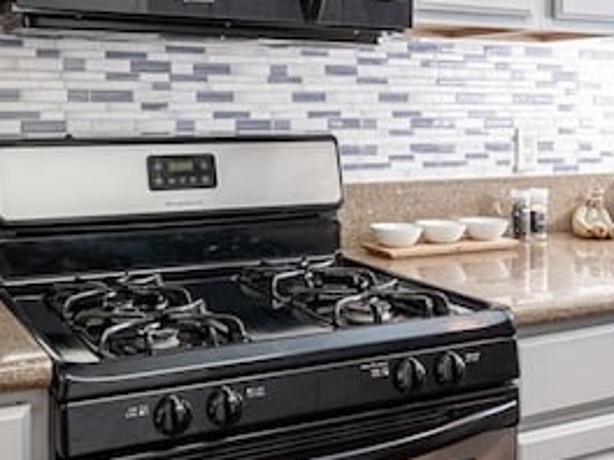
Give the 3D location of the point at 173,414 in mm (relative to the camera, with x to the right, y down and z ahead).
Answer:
(-193, 261, 1291)

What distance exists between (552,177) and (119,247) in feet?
4.32

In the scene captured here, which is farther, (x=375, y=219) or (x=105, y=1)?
(x=375, y=219)

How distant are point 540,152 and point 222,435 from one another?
5.10ft

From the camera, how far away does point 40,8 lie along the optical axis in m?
1.46

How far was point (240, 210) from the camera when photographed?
201 centimetres

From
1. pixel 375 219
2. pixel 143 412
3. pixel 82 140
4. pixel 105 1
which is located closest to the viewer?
pixel 143 412

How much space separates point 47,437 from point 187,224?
75 centimetres

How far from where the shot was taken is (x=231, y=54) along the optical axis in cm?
205

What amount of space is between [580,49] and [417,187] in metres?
0.73

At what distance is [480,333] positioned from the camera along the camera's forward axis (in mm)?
1586

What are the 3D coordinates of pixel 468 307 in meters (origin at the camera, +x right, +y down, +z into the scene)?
(0.30, 0.14, 1.67)

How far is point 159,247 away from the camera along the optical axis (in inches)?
75.5

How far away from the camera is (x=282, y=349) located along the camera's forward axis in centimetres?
139

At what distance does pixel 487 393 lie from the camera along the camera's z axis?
1.62 m

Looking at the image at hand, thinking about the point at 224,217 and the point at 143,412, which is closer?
the point at 143,412

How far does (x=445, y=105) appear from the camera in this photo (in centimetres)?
239

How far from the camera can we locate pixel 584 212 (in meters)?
2.51

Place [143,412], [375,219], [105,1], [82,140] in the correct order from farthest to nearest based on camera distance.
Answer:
[375,219] > [82,140] > [105,1] > [143,412]

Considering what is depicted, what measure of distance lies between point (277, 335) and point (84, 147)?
0.65m

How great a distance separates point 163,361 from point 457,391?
542 millimetres

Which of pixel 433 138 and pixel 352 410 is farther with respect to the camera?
pixel 433 138

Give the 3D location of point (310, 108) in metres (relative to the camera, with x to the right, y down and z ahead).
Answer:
(0.01, -0.30, 2.18)
